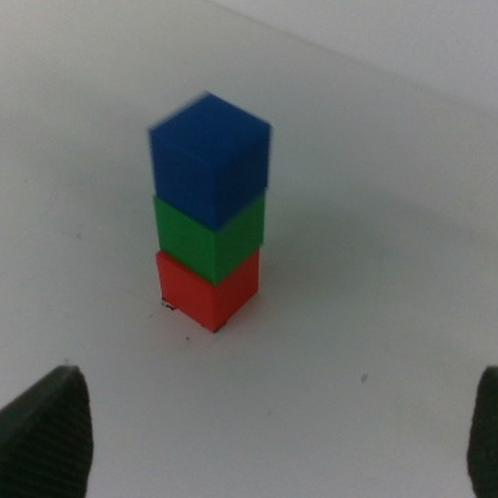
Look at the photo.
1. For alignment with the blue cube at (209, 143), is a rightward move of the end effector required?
No
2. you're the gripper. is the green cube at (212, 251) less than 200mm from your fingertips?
No
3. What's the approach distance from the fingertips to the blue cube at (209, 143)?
0.233m.
